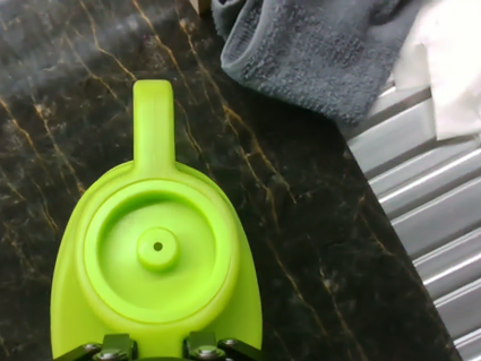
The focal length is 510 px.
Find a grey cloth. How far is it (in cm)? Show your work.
Position in the image: (311, 50)
Edge pixels: (222, 62), (394, 62)
Apparent size = 394 - 222 = 172 px
Real size ≈ 14.0 cm
Depth = focal length × real size / apparent size = 510 × 14.0 / 172 = 41.5 cm
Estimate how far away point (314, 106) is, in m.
0.396
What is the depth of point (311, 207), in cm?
44.1
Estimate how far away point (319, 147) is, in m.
0.437
